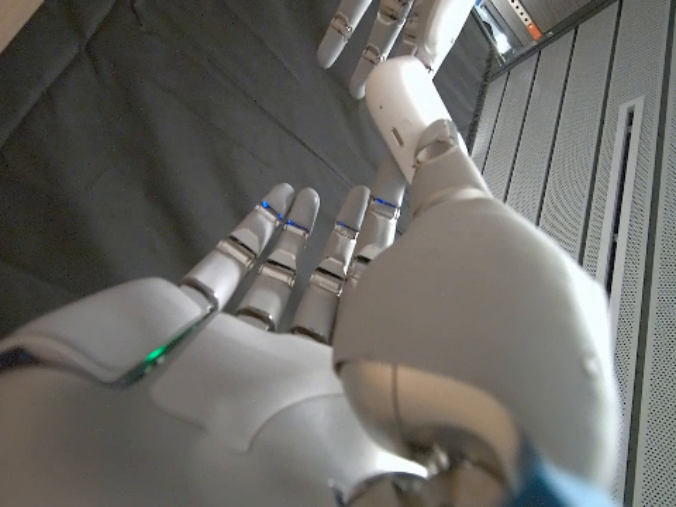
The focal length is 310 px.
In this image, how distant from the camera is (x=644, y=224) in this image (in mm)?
1129

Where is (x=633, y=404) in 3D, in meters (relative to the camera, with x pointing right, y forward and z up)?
(0.896, 0.963, -0.427)

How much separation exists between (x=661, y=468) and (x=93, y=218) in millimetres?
1422

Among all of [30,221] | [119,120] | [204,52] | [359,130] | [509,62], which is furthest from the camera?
[509,62]

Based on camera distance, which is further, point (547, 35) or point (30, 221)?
point (547, 35)

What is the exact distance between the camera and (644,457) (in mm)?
898

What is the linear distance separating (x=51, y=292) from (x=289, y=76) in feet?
1.634

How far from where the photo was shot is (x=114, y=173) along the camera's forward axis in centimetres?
42.8

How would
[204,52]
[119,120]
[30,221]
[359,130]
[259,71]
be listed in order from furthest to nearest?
1. [359,130]
2. [259,71]
3. [204,52]
4. [119,120]
5. [30,221]

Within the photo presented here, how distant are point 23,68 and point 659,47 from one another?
202.0 cm

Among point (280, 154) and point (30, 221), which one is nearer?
point (30, 221)

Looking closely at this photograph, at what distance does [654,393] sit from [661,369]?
0.070 m

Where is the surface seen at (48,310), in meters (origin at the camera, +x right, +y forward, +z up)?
(-0.359, 0.376, -0.065)

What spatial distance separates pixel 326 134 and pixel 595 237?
1205 mm

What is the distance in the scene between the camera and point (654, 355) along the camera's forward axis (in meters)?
0.972

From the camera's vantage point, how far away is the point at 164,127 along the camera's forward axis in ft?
1.538

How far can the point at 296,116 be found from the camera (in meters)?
0.605

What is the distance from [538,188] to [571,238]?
34.1 centimetres

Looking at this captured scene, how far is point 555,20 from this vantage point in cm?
175.6

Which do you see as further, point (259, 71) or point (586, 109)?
point (586, 109)

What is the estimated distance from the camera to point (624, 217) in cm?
118.9

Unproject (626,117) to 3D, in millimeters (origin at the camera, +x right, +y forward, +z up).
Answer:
(1179, 1334, 514)

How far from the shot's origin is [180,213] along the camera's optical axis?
47.0 centimetres
